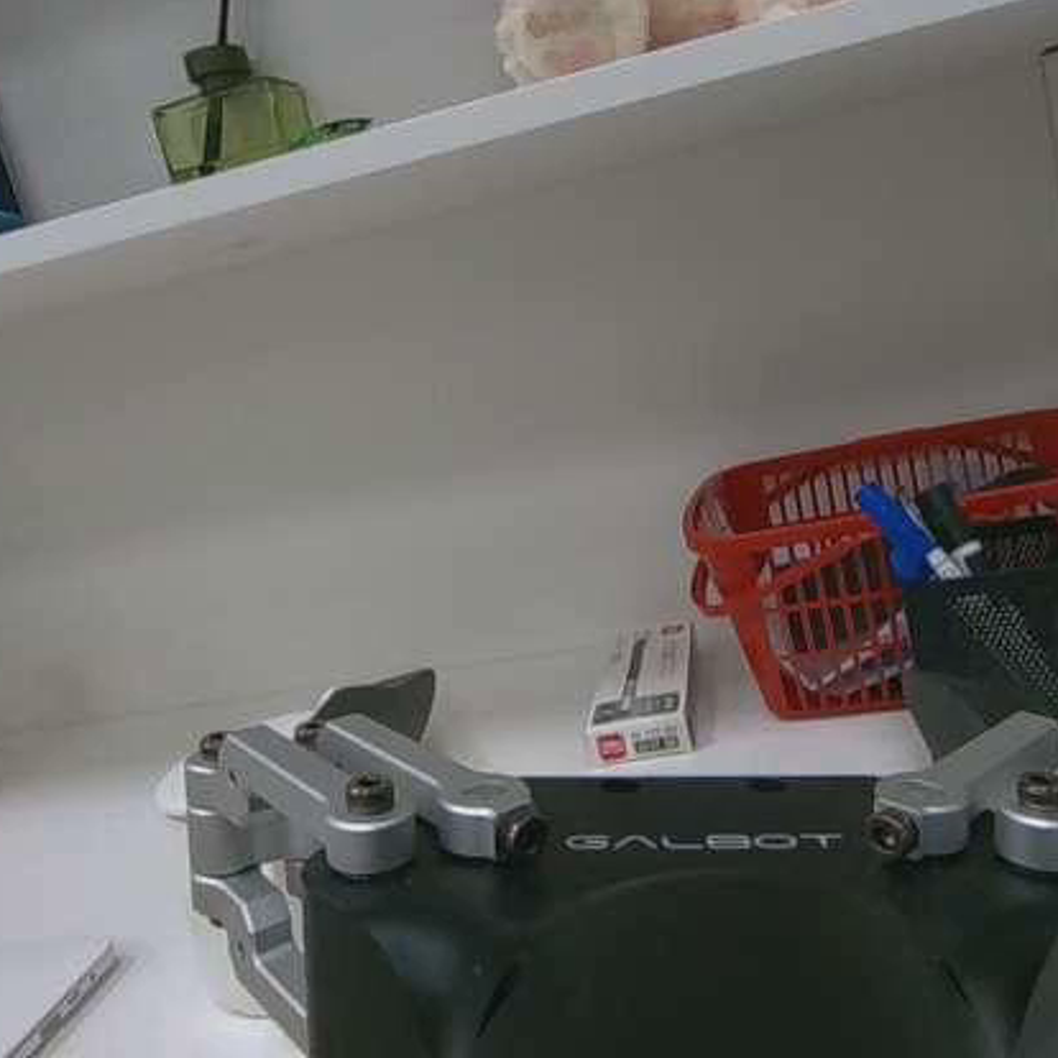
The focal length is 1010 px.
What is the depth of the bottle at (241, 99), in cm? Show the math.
Real span ≈ 9.6 cm
Edges: (154, 125), (297, 84)
Span in pixels = √((297 − 154)² + (125 − 84)²) = 149 px
Distance = focal length × real span / span in pixels = 1010 × 9.6 / 149 = 65.1 cm
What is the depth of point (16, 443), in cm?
76.5
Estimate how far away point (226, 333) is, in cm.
71.6
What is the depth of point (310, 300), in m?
0.699
